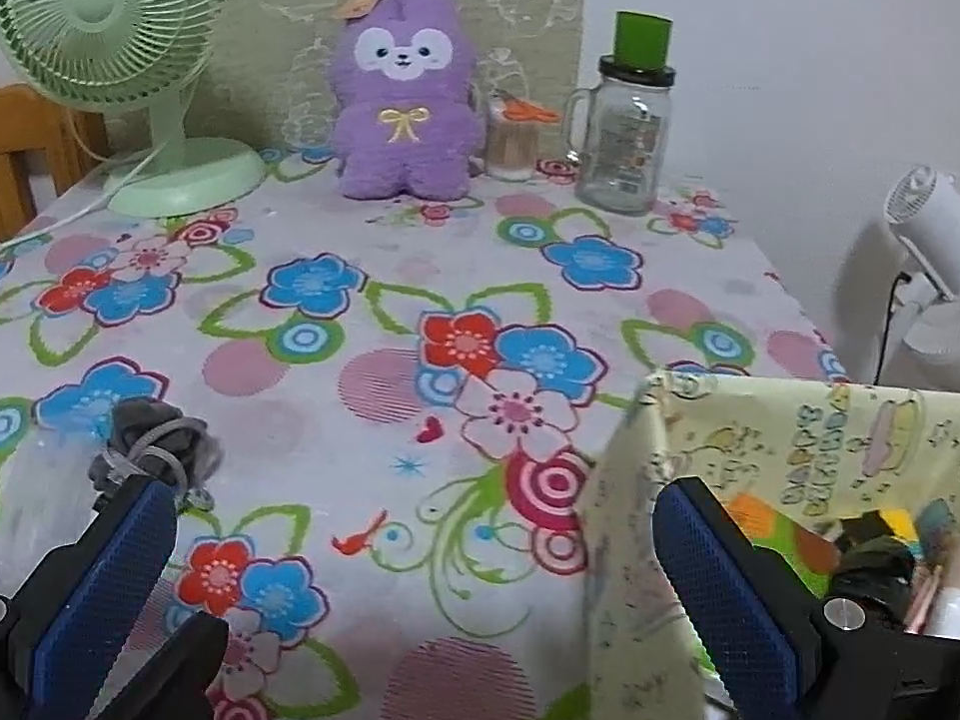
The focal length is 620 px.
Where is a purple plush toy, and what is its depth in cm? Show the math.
Location: (409, 130)
Edges: (336, 94), (469, 92)
Size in the image = √((469 - 336)² + (94 - 92)²) = 133 px
Actual size ≈ 12.6 cm
Depth = focal length · actual size / size in the image = 620 · 12.6 / 133 = 58.7 cm
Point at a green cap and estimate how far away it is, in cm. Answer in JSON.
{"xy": [642, 35], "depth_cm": 47.5}
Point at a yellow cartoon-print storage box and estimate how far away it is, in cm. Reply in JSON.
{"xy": [825, 454], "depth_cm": 21.5}
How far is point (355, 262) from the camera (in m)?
0.472
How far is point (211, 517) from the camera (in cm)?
27.3
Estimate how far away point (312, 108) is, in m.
0.667
